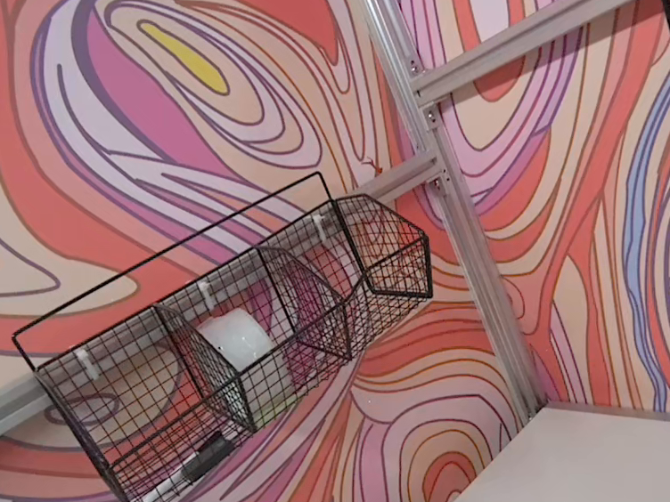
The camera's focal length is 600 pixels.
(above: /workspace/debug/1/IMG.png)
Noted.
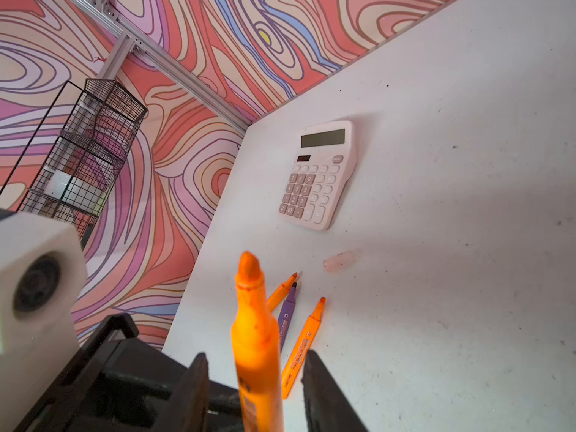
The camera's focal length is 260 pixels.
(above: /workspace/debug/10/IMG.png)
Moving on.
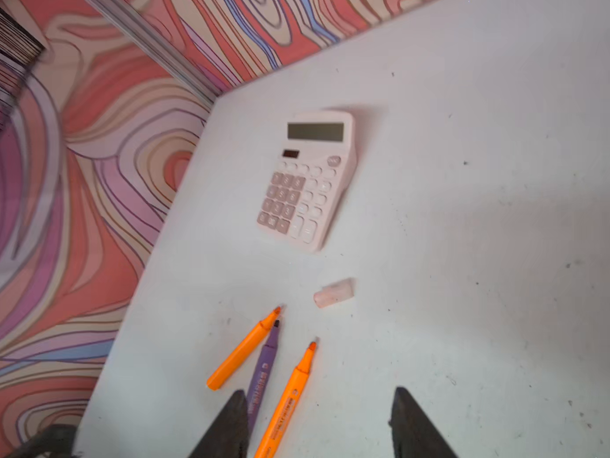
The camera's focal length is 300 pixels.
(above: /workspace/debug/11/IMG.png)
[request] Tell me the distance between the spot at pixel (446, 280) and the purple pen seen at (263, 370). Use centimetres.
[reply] 19.2
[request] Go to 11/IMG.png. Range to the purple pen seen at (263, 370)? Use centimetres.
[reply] 29.5
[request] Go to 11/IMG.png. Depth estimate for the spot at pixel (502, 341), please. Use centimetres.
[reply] 19.1
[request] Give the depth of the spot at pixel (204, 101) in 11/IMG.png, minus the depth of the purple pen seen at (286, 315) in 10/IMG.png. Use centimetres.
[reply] 37.9
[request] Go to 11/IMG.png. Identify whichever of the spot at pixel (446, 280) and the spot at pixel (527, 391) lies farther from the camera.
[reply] spot at pixel (446, 280)
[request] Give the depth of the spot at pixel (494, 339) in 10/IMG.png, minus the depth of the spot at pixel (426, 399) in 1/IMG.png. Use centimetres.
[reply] -60.1
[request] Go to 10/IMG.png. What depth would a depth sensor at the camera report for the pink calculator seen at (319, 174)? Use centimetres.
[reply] 39.0
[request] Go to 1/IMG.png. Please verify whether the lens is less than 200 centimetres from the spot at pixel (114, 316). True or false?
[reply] True.
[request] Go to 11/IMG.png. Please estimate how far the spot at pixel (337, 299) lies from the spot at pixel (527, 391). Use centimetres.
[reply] 15.0
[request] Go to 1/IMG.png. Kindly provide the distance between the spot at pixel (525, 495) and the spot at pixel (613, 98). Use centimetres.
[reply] 43.5
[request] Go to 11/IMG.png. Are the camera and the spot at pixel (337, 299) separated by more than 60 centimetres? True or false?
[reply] False.
